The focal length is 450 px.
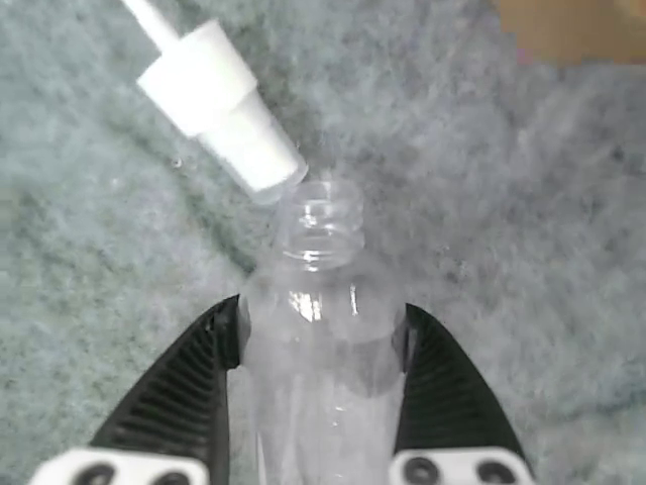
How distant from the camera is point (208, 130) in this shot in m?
0.111

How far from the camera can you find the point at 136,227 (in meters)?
0.137

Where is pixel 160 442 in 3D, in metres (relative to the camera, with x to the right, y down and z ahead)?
(-0.031, 0.035, 0.082)

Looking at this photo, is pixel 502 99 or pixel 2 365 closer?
pixel 502 99

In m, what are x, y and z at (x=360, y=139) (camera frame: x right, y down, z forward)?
(0.008, -0.030, 0.130)

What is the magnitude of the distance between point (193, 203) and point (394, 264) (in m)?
0.064

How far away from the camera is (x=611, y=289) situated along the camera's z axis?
14.7 cm

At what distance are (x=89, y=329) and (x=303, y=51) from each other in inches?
4.31

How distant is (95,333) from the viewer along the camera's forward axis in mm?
148

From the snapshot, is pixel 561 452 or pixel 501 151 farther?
pixel 561 452

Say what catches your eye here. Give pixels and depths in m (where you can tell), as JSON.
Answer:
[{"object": "grey counter", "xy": [91, 233], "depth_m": 0.138}, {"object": "uncapped bottle", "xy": [321, 243]}]

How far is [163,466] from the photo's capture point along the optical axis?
75 mm

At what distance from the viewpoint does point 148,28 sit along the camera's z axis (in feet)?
0.382

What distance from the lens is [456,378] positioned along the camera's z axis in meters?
0.099

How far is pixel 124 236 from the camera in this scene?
0.453 ft

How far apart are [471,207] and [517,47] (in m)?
0.045

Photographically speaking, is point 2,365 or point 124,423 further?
point 2,365

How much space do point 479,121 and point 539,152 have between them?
0.066 ft
